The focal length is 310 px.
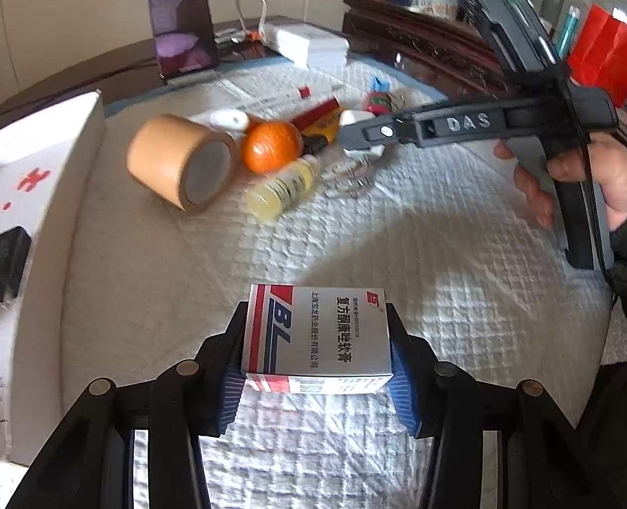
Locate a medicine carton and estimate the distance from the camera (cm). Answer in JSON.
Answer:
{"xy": [318, 336], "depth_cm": 9.6}

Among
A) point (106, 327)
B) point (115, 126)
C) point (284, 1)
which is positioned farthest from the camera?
point (284, 1)

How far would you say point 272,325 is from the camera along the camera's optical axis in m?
0.10

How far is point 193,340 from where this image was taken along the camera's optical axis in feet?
0.42

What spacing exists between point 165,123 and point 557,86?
0.22 m

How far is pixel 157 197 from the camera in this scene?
180 mm

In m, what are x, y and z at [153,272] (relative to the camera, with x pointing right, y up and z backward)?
(-0.084, -0.010, -0.146)

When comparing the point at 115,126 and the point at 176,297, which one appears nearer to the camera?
the point at 176,297

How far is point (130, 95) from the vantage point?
0.917 ft

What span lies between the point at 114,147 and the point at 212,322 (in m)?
0.19

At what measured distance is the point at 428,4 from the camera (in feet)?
1.93

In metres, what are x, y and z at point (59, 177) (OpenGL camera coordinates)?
(-0.149, 0.042, -0.129)

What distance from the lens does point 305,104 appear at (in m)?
0.27

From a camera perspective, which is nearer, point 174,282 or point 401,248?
point 174,282

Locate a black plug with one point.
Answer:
[5,263]

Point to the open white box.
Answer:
(21, 191)

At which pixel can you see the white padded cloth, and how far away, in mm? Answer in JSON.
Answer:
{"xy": [418, 236], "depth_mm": 178}

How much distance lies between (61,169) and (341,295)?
0.574 ft

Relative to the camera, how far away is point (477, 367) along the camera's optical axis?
0.13 meters

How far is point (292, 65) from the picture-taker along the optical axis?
1.134 ft

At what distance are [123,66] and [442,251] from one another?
0.52 m
